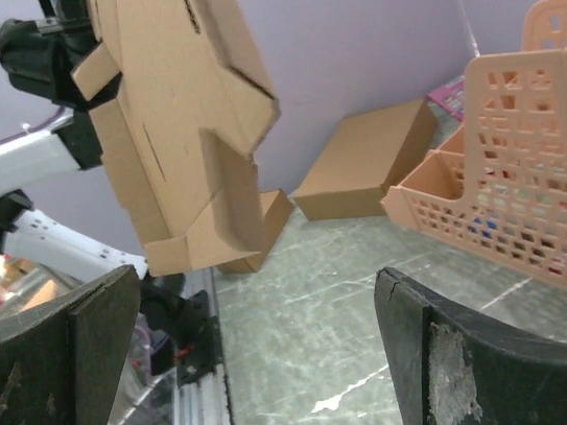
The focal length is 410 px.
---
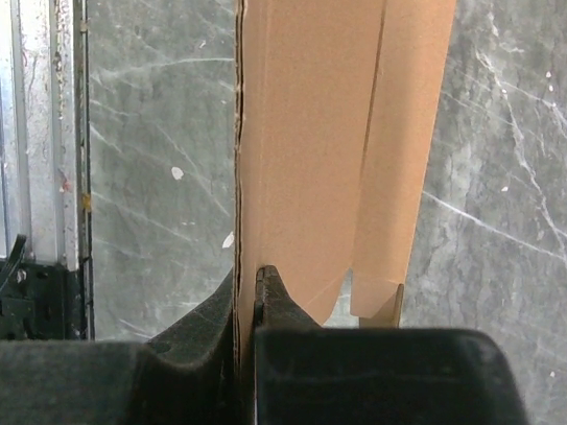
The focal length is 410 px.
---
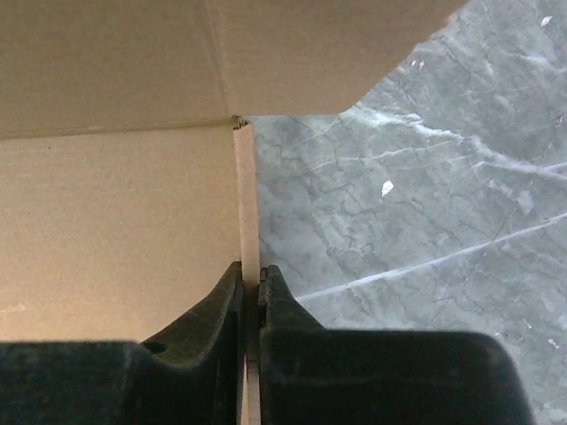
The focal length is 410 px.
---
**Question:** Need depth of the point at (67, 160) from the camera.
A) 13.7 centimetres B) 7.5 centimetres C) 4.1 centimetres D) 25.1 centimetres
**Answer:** A)

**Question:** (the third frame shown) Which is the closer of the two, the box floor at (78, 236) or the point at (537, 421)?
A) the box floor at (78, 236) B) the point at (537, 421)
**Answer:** A)

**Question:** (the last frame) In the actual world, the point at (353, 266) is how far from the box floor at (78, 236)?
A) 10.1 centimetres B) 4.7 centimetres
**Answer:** A)

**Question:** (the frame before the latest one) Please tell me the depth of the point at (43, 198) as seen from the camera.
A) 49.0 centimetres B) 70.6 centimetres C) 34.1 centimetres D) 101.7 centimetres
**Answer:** C)

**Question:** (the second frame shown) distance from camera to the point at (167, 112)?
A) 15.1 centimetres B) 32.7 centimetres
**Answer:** B)

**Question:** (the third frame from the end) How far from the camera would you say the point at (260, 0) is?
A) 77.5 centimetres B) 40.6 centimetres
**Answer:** A)

